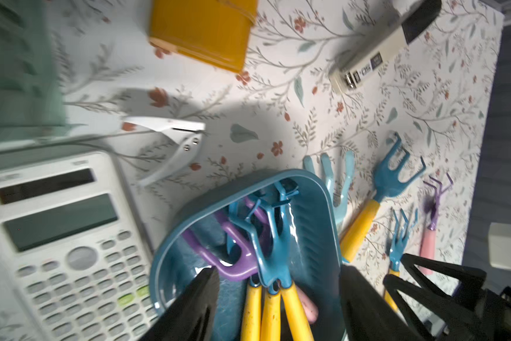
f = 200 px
tool-frame up/down offset to the yellow wallet = Up: 11.3 cm.
required lateral move for the yellow wallet = Left.
forward gap from the fingertips along the gripper's axis to the yellow wallet = 12.7 cm.
